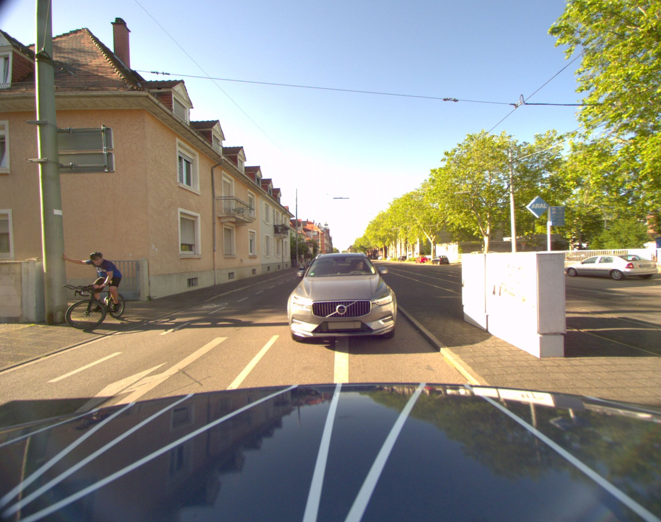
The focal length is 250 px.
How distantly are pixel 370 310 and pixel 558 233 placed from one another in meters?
60.4

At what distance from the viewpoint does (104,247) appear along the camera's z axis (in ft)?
31.5

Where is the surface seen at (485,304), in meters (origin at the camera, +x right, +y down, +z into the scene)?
(2.75, 0.76, 4.28)

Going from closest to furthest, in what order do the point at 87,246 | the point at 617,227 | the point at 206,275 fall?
the point at 87,246
the point at 206,275
the point at 617,227

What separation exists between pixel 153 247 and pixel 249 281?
7.92m

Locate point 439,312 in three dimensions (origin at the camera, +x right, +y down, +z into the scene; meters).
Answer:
(2.95, 1.38, 6.54)

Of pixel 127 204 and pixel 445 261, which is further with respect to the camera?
pixel 445 261

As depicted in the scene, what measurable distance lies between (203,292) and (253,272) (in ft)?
28.7

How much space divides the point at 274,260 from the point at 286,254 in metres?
6.92

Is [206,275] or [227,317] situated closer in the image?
[227,317]

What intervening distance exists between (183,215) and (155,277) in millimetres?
3295

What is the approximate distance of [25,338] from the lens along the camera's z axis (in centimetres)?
561

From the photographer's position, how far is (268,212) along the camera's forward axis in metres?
25.3

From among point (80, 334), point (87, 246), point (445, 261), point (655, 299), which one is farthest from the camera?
point (445, 261)

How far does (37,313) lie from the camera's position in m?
6.17

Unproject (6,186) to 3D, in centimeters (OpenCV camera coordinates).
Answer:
(-1205, -276, 966)

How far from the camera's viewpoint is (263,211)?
76.0ft

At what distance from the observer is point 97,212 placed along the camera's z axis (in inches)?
377

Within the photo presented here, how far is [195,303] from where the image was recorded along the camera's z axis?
9859mm

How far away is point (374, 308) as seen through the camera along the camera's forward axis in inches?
153

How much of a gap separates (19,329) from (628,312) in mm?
14554

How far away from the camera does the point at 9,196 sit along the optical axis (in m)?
9.64

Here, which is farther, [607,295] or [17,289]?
[607,295]
